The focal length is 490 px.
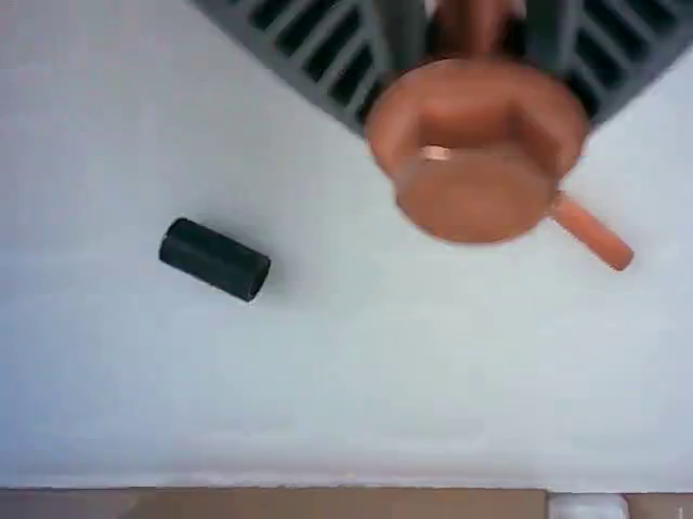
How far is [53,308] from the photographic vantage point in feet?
1.039

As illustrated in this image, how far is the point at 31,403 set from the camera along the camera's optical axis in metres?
0.303

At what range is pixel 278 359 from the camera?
335 mm

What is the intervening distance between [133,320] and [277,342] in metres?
0.095

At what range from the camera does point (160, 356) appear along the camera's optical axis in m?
0.322

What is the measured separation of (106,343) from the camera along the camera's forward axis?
31.8cm

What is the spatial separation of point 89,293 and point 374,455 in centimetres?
21.8

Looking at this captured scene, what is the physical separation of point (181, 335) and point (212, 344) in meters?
0.021

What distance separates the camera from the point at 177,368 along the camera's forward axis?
32.2 cm

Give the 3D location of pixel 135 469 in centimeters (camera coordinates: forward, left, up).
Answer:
(30.5, 13.0, -13.1)

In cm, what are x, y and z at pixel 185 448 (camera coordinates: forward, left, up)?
(31.3, 10.2, -12.1)

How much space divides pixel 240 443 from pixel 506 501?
0.185m

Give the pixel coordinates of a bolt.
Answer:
(476, 162)

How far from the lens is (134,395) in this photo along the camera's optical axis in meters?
0.314

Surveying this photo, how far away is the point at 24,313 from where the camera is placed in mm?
313
